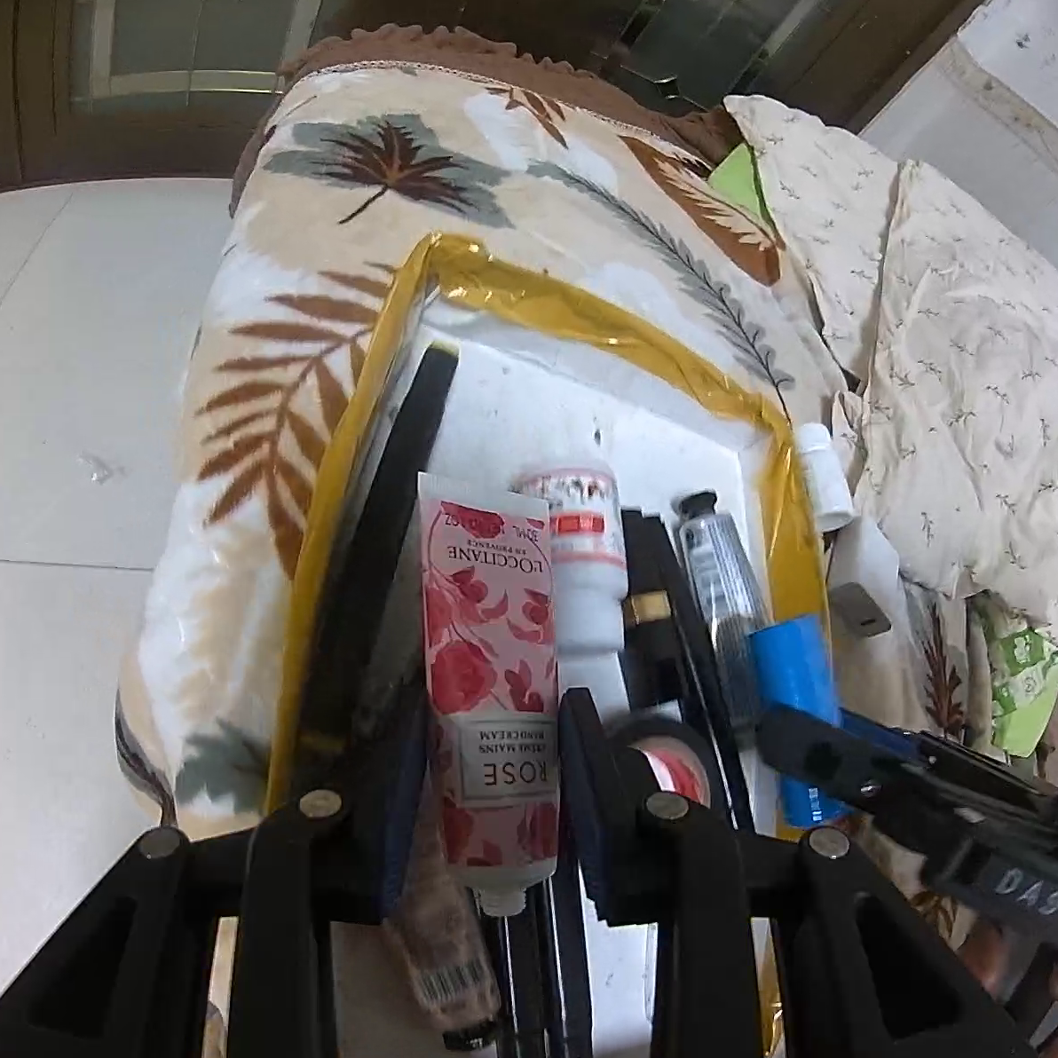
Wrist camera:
To check whether a tray fits between them, you run a ruler from the pink rose hand-cream tube at pixel x=489, y=651 toward the grey tube at pixel x=722, y=579. Which way in the picture does it point, left or right?
Answer: right
Which way would you flick the pink rose hand-cream tube at pixel x=489, y=651, left or right from the camera's view, to shrink its gap to the grey tube at pixel x=722, y=579?
Answer: right
If a background remover erased everything farther away than the nearer of the pink rose hand-cream tube at pixel x=489, y=651 and the grey tube at pixel x=722, y=579, would the pink rose hand-cream tube at pixel x=489, y=651 be erased?
Answer: no
If this scene were split into depth-ordered layers for compositing, would the layer for the pink rose hand-cream tube at pixel x=489, y=651 sit above the layer for the grey tube at pixel x=722, y=579?
Answer: yes
